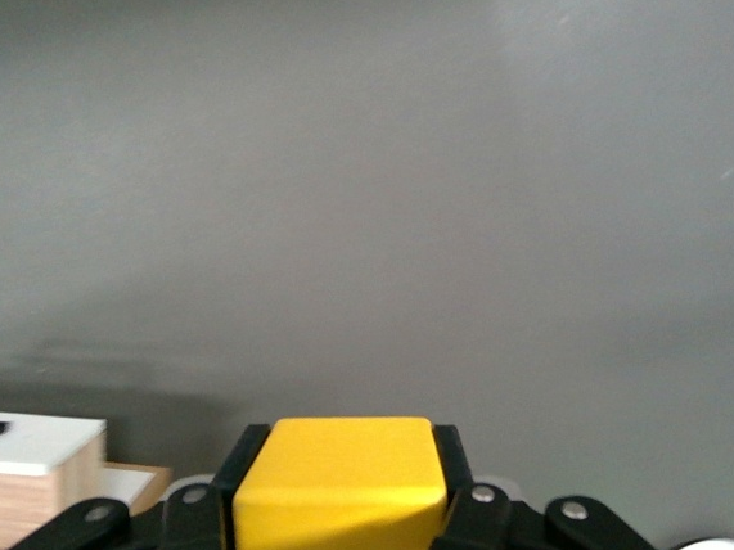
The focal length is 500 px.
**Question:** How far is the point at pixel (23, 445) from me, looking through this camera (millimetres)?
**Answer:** 399 millimetres

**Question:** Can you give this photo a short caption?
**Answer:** Yellow block held in a black gripper

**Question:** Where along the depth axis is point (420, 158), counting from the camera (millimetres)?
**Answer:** 514 millimetres

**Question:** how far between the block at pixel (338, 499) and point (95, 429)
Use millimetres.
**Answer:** 413 millimetres

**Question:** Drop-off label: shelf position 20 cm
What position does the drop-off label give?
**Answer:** 20 cm

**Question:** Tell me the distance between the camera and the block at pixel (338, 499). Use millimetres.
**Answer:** 110 millimetres

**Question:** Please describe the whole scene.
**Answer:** Black gripper fingers with metal screws hold a bright yellow block at the bottom of the view. A pale wooden, box-like object with a white top is partly visible at the lower left. The rest is mostly an empty grey surface with a shadow on the left.

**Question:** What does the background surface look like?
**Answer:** It is a plain, smooth grey surface with some soft shadows.

